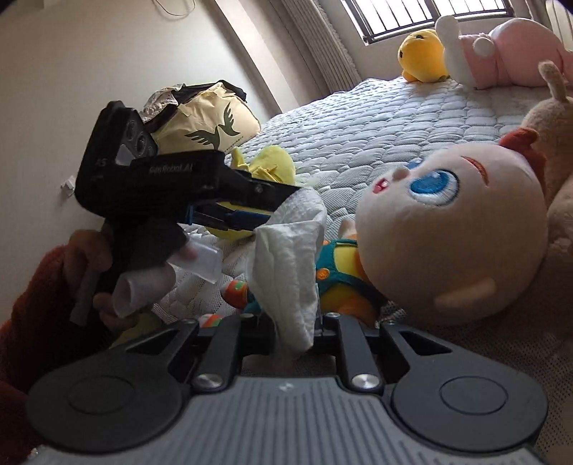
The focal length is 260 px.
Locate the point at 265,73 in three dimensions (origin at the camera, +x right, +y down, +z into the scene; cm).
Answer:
(-15.8, -127.6, 175.1)

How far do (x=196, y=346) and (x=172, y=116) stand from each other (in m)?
1.30

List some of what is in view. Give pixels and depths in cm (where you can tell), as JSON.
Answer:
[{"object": "cream bag", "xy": [211, 122], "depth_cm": 115.7}, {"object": "doll", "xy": [448, 229]}, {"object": "yellow plush", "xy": [423, 57], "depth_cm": 68.0}, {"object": "white cloth", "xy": [290, 265], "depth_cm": 9.8}]

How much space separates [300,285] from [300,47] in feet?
8.70

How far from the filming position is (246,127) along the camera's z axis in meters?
1.33

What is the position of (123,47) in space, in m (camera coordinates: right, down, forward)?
(-1.022, -1.215, 1.097)

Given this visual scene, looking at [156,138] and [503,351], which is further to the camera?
[156,138]

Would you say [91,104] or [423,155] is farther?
[91,104]

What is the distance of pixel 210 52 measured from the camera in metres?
1.51

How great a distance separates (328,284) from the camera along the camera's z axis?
163 millimetres

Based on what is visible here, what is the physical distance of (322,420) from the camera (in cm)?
4.4

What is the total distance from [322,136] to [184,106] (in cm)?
75.7

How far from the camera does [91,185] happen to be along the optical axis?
0.14 meters

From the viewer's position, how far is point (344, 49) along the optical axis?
185.7 centimetres

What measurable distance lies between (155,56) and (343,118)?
1365mm

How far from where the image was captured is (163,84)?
52.99 inches

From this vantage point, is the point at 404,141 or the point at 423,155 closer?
the point at 423,155

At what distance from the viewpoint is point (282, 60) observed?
1934 mm
